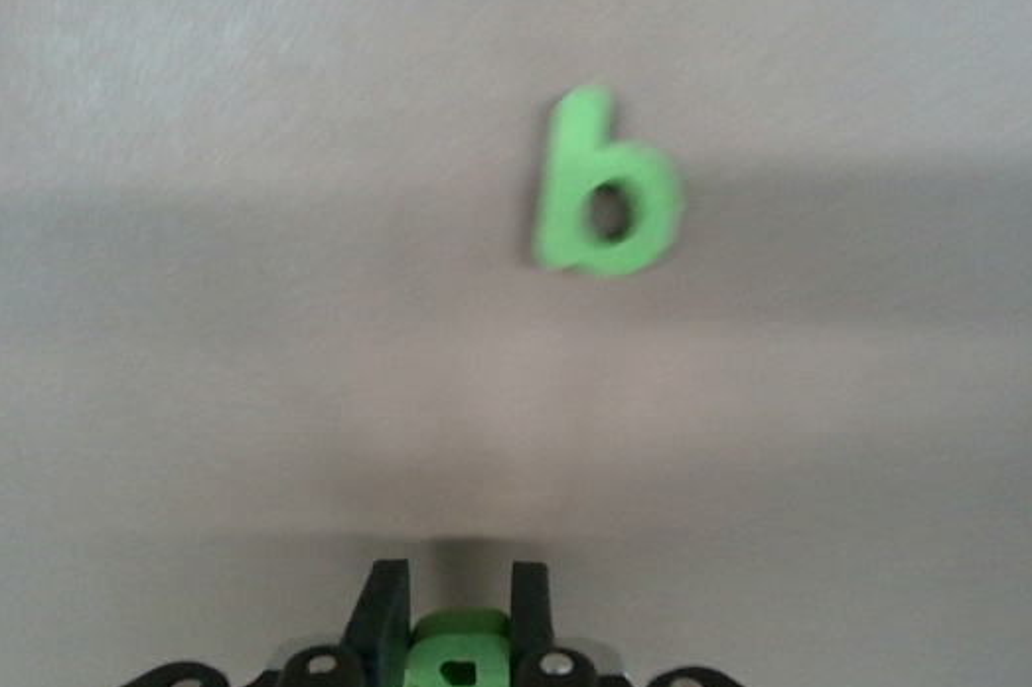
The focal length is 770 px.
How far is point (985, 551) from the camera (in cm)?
16.2
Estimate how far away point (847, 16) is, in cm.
13.7
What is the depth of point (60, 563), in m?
0.18
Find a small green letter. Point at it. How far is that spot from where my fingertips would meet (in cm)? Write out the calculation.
Where the fingertips would meet: at (457, 635), depth ≈ 16.4 cm
Small green letter: at (589, 160), depth ≈ 13.9 cm
Ahead = object depth − fingertip depth = 13.9 − 16.4 = -2.5 cm
Right of the fingertips ≈ 2.5 cm
Down from the fingertips ≈ -9.6 cm
Distance = √(ahead² + right² + down²) = √((-2.5)² + 2.5² + (-9.6)²) = 10.2 cm
